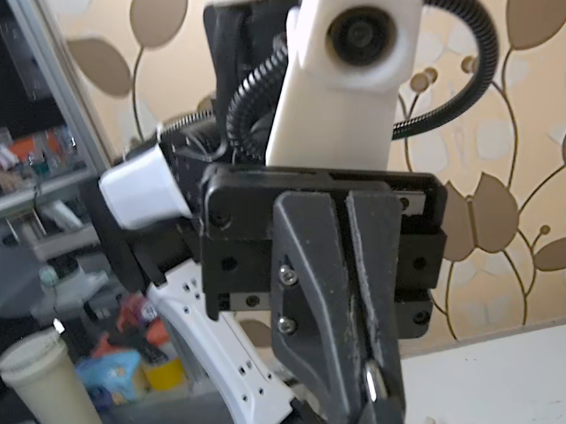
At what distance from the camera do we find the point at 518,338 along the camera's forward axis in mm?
687

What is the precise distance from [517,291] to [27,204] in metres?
0.864

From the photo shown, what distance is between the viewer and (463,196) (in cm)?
70.9

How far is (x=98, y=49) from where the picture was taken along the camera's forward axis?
73.7 cm

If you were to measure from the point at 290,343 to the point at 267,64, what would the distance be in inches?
4.79

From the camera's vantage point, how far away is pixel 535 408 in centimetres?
55.8

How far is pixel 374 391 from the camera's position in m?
0.113

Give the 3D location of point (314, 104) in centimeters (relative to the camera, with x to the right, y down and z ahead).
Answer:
(1.3, -3.7, 17.0)

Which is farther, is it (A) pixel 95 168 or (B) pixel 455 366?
(A) pixel 95 168

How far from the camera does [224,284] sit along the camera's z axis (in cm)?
19.4

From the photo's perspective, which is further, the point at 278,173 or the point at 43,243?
the point at 43,243

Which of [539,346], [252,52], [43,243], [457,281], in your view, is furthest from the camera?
[43,243]

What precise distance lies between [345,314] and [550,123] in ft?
2.184

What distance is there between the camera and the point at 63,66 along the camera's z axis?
2.430 ft

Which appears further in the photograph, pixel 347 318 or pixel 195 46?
pixel 195 46

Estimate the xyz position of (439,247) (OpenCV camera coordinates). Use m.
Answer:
(0.070, 0.015, 0.191)

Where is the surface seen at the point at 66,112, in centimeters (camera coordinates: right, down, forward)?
(-31.5, -13.8, 76.0)

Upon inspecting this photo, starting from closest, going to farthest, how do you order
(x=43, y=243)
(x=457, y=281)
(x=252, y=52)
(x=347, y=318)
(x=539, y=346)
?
(x=347, y=318)
(x=252, y=52)
(x=539, y=346)
(x=457, y=281)
(x=43, y=243)

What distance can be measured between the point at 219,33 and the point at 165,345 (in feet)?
2.666

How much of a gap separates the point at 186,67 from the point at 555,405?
696 millimetres

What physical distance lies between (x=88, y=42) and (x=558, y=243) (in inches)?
31.42

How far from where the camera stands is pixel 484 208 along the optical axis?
27.91 inches

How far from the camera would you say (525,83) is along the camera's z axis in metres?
0.634
